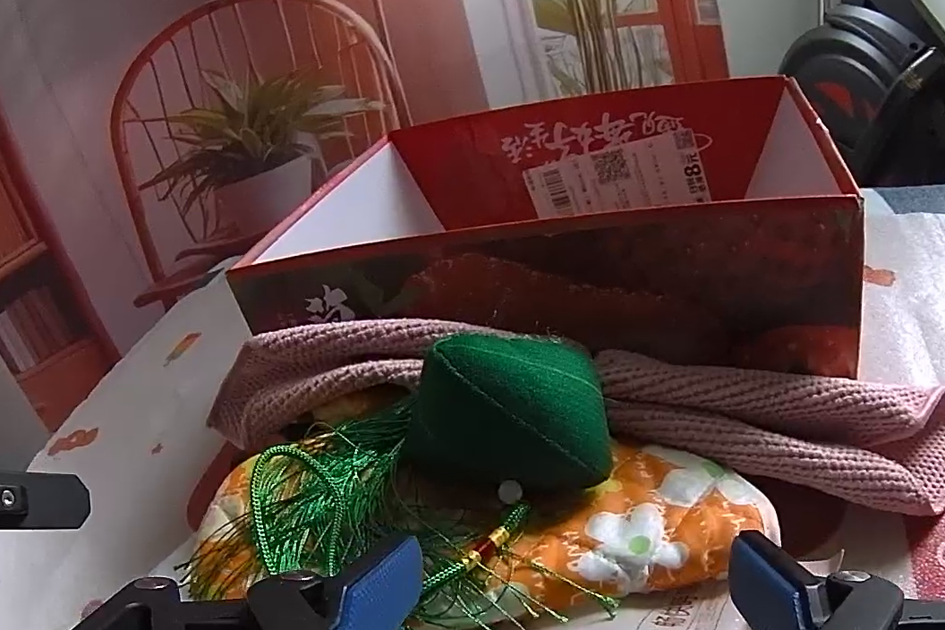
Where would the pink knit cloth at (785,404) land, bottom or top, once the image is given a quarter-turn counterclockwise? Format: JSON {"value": "top"}
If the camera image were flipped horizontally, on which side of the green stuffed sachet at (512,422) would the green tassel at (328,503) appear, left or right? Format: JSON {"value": "right"}
